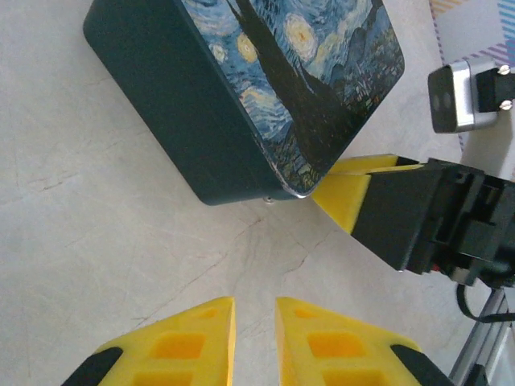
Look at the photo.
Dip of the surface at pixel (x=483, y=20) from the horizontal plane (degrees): 89
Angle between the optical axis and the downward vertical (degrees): 42
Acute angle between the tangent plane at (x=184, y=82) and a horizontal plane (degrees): 89
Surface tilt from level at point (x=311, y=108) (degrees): 1
